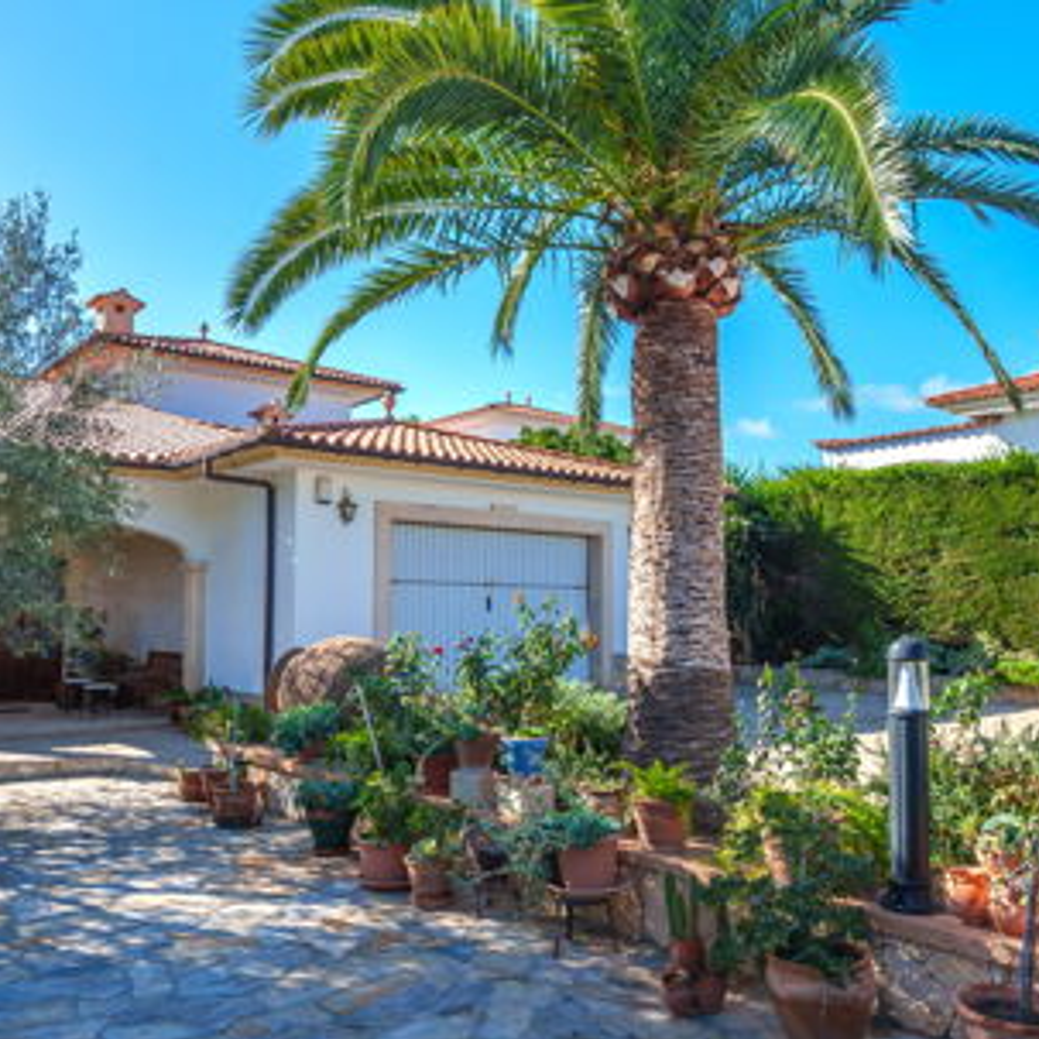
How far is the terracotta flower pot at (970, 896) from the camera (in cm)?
455.5
